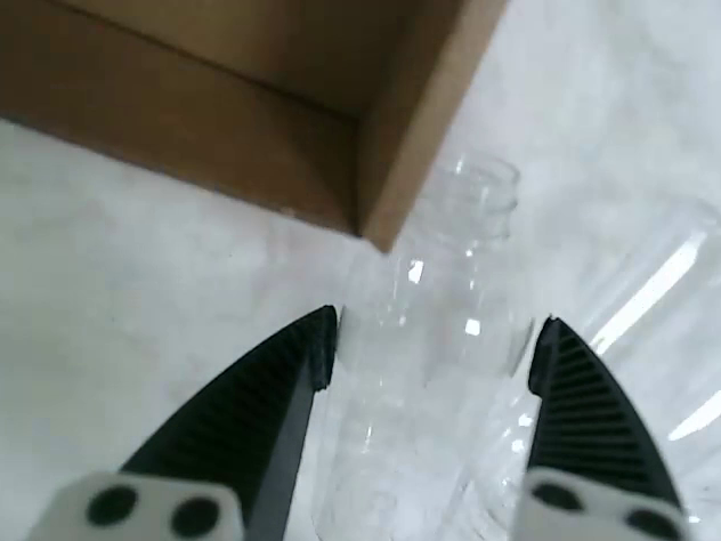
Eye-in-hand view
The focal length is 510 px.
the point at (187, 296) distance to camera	155 millimeters
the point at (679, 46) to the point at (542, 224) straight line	49 millimeters
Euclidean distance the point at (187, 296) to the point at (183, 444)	72 millimeters
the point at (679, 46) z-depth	114 millimeters
